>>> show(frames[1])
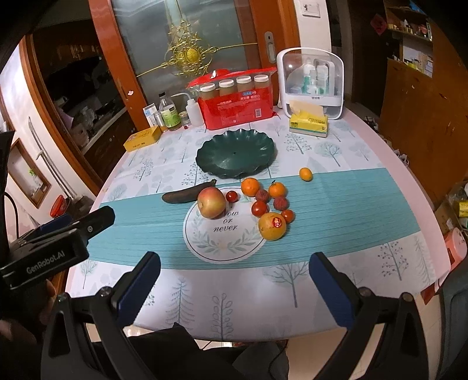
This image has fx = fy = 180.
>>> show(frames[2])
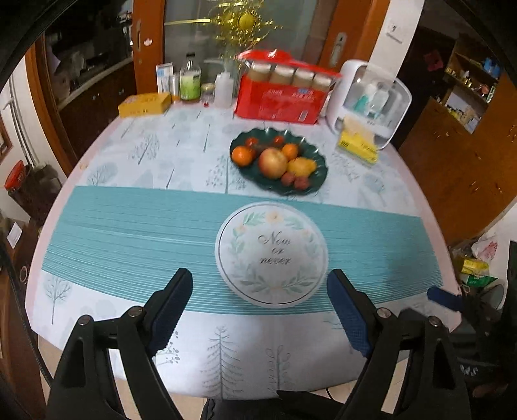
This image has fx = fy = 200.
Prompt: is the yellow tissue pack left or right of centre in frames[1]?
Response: Left.

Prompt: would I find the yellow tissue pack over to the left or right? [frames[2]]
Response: Left.

